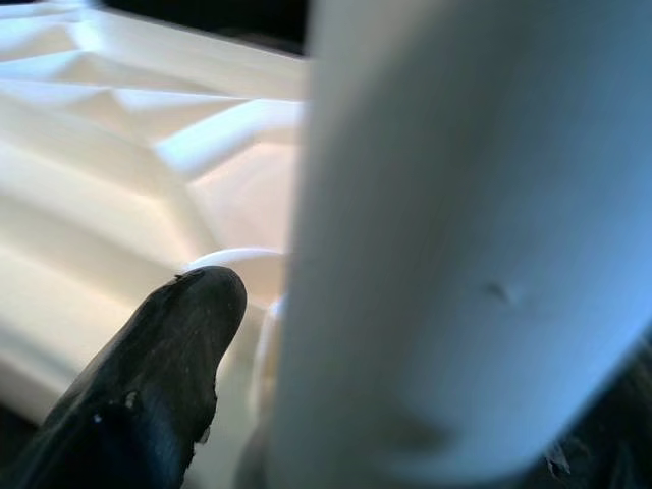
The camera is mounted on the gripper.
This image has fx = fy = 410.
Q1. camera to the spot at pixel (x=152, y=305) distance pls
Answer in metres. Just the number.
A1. 0.077

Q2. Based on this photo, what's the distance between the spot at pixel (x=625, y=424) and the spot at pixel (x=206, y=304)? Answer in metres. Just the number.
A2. 0.072

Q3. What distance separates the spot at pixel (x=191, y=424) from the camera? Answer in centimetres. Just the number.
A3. 6.5

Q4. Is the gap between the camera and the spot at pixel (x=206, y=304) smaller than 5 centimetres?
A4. no

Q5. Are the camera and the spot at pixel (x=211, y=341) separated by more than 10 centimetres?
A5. no

